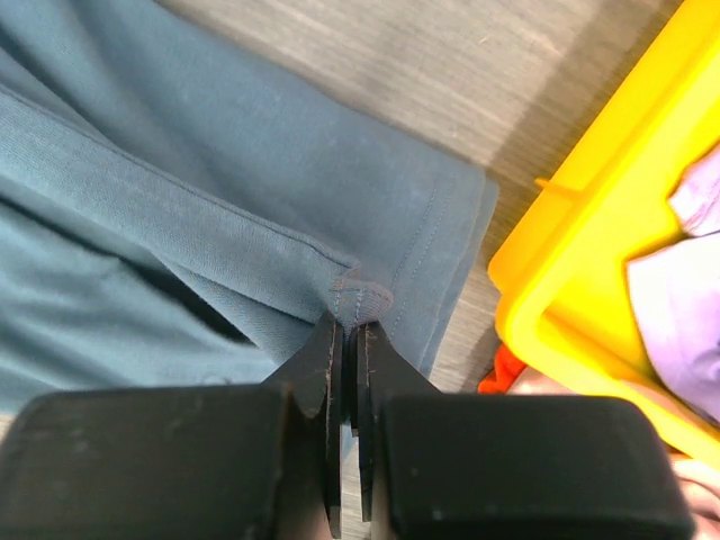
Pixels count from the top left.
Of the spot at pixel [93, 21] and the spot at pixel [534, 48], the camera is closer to the spot at pixel [93, 21].
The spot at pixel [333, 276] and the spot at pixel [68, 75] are 12.7 cm apart.
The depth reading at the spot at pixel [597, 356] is 22.7 cm.
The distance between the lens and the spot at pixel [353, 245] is 18.9 cm.
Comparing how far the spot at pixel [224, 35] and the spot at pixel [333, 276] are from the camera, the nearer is the spot at pixel [333, 276].
